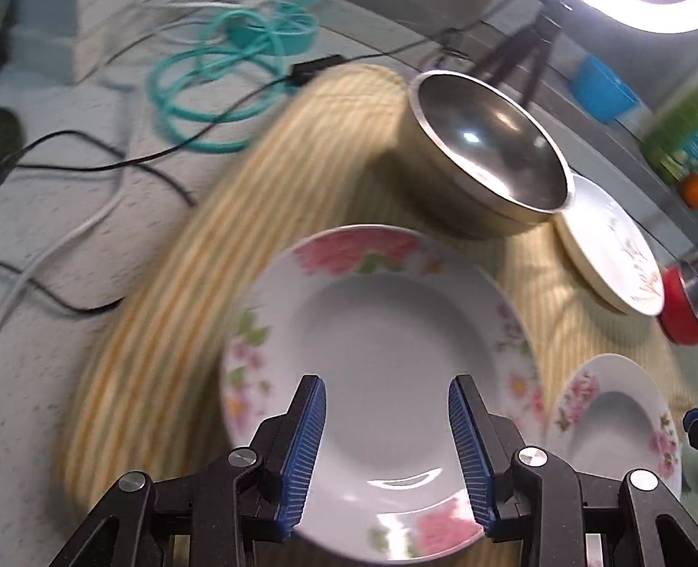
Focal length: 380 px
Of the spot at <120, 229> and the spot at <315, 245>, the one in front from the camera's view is the spot at <315, 245>.
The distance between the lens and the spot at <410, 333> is twenty-one centimetres.
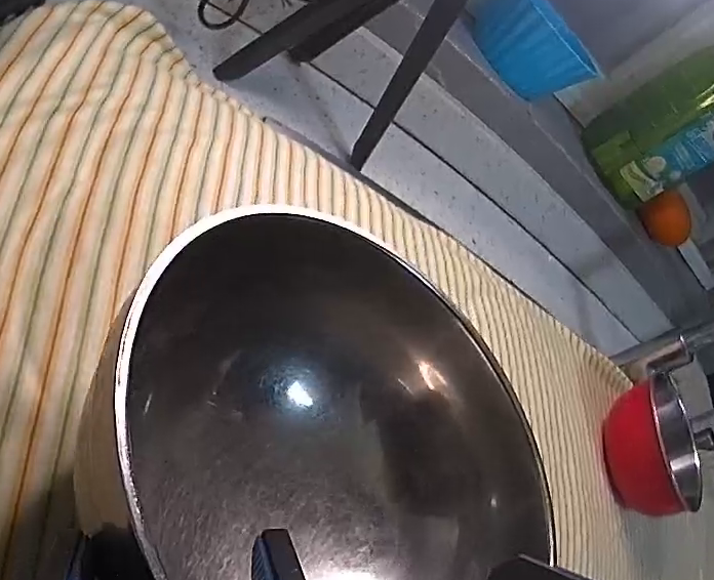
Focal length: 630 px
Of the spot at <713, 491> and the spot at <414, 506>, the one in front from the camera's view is the spot at <414, 506>.
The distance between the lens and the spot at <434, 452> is nineteen centimetres.
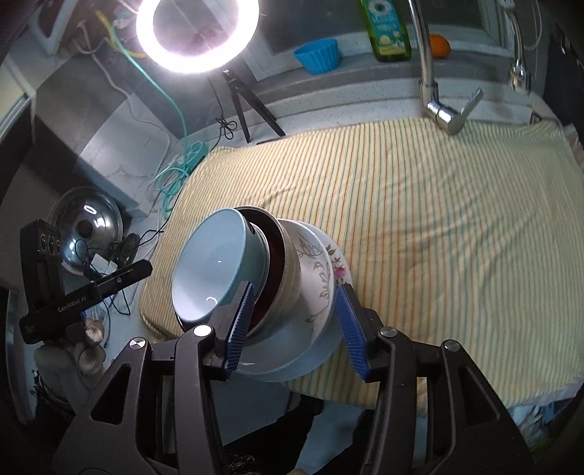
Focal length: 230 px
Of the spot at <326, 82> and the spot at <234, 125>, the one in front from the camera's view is the spot at <326, 82>.
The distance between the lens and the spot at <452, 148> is twenty-five centimetres.
